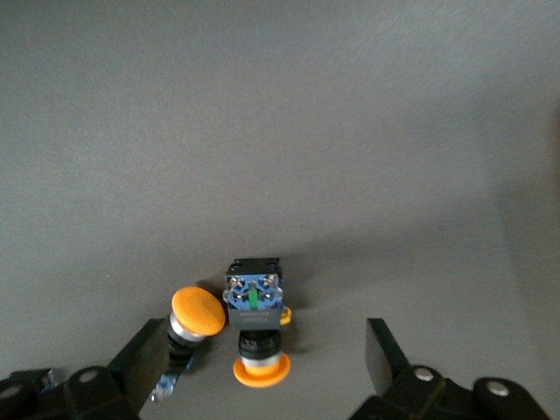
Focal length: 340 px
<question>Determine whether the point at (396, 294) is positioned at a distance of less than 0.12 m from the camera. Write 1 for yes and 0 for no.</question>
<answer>0</answer>
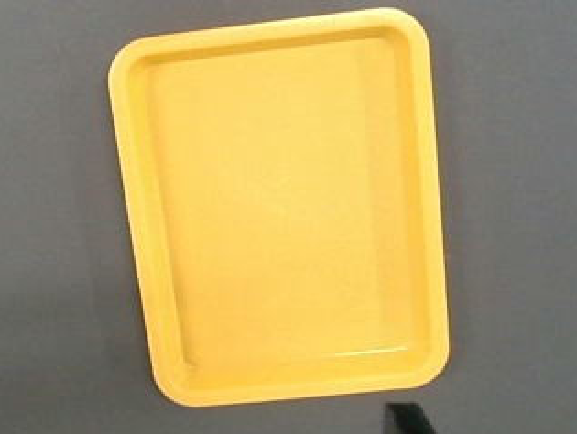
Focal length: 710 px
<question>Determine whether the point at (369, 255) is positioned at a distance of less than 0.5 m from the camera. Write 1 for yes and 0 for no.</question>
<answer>0</answer>
